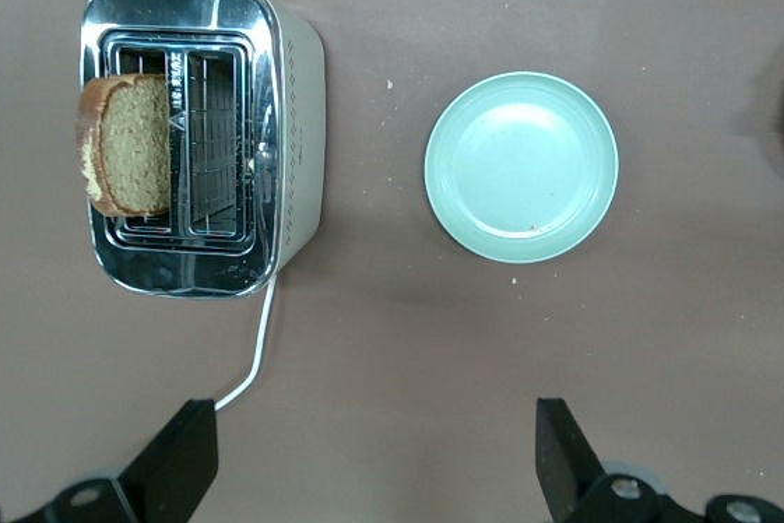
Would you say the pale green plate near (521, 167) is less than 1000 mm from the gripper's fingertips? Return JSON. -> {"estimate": true}
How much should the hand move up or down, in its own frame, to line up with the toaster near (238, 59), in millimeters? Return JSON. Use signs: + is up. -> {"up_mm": 147}
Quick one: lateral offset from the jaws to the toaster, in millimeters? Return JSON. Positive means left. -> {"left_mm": 117}
